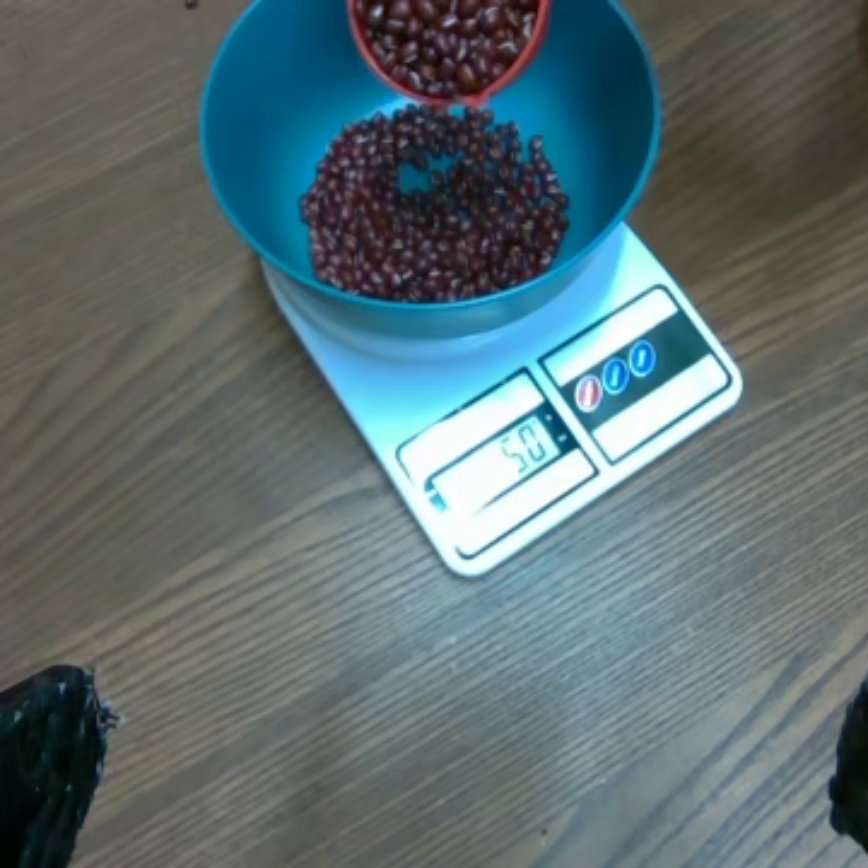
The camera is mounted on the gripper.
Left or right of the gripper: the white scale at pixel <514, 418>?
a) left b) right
b

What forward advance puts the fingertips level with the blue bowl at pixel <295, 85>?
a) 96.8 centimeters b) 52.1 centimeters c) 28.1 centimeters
c

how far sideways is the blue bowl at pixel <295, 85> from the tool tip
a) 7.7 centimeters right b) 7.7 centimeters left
b

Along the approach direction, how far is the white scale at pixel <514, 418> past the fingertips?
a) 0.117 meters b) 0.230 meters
b

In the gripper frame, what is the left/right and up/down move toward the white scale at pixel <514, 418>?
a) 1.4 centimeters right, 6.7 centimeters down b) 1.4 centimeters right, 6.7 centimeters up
a

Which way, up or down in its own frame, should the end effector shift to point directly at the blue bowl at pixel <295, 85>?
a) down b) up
b

